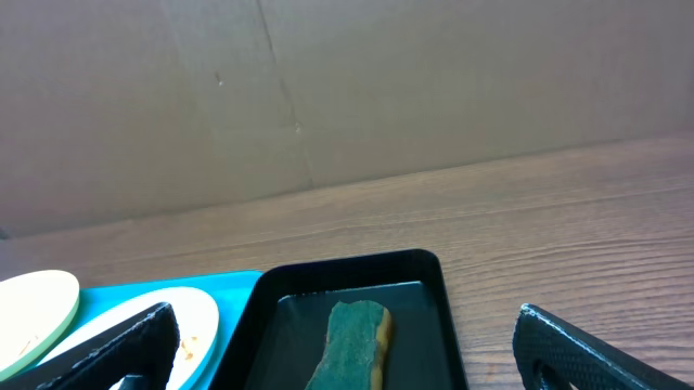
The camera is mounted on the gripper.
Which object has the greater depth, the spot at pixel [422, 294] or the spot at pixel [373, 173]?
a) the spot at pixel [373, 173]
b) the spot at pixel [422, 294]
a
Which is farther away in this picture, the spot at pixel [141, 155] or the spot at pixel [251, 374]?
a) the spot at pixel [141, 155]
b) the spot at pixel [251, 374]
a
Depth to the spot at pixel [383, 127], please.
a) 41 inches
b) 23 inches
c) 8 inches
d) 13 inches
b
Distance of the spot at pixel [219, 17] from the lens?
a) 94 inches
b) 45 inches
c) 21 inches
c
